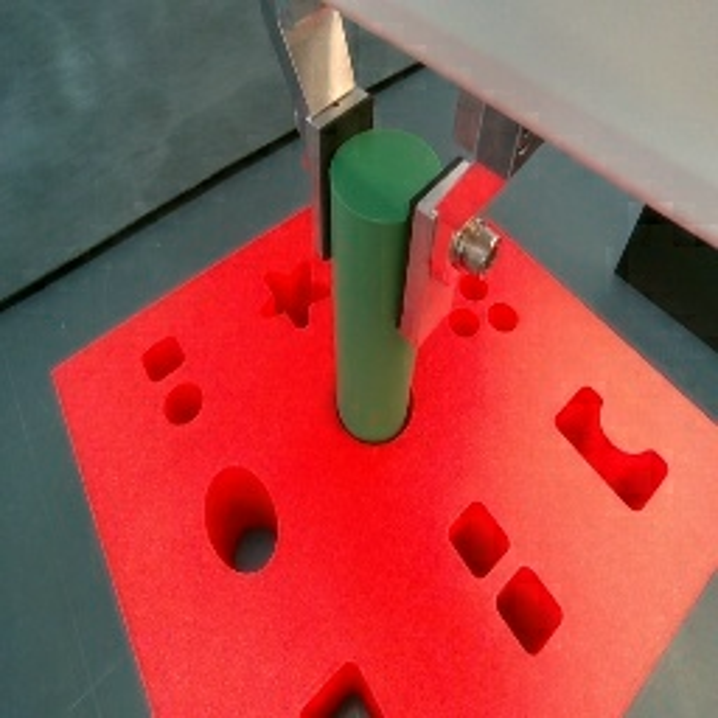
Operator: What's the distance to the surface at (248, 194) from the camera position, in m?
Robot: Approx. 0.361 m
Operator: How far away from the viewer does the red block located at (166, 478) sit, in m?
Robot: Approx. 0.183 m
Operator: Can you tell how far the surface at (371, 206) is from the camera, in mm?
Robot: Approx. 119 mm
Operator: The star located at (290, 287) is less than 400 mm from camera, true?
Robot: Yes
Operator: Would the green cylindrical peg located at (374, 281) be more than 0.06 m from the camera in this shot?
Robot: Yes
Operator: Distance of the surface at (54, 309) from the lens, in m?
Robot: Approx. 0.304 m
